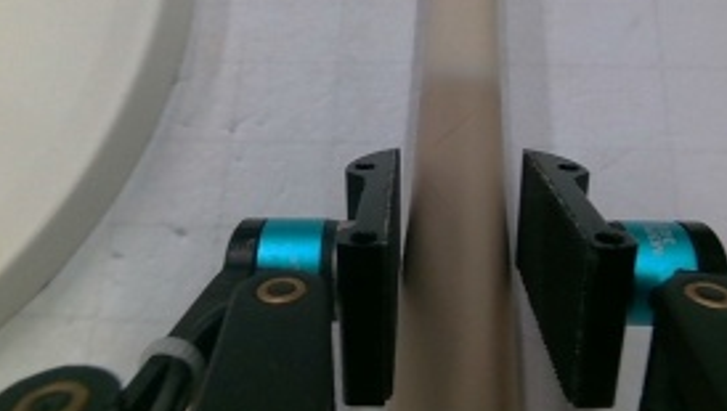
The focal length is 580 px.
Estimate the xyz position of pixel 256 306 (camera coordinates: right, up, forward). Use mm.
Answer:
(-12, -11, 66)

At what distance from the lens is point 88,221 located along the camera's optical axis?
0.130m

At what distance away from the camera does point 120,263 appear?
0.130 m

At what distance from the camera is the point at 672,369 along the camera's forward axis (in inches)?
2.43

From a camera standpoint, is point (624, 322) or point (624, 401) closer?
point (624, 322)

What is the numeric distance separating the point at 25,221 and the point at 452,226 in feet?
0.289

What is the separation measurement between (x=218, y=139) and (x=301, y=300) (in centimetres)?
7.7

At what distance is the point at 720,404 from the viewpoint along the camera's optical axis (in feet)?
0.167

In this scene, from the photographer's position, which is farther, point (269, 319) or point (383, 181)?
point (383, 181)

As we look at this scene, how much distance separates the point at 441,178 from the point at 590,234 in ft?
0.097

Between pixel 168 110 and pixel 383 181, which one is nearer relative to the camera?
pixel 383 181

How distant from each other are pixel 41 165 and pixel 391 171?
3.14 inches

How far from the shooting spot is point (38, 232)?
122mm

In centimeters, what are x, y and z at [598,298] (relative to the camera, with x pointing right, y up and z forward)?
(2.9, -1.2, 7.1)

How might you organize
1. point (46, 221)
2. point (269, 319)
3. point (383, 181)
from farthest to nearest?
point (46, 221) > point (383, 181) > point (269, 319)

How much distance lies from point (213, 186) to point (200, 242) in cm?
1.3

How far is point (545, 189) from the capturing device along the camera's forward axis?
0.279 feet

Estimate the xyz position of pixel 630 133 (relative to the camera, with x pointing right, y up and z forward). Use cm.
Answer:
(5.9, 1.6, 12.3)

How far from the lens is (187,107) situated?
13.7 centimetres

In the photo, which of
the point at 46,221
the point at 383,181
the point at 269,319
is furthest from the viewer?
the point at 46,221

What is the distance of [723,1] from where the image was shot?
0.127 meters

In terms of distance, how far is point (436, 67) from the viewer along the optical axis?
103mm
